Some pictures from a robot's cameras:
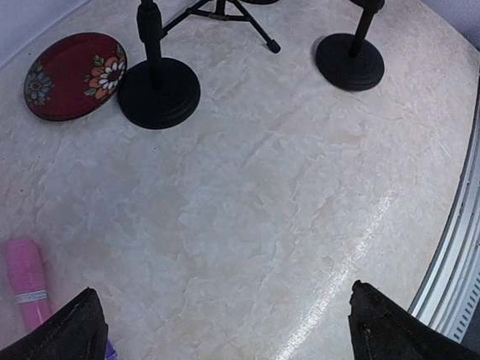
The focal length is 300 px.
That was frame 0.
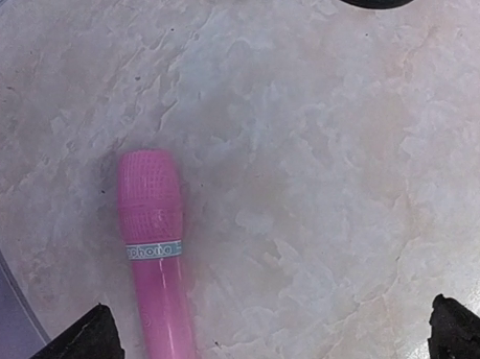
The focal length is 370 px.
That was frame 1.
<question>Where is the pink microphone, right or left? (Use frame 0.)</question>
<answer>left</answer>
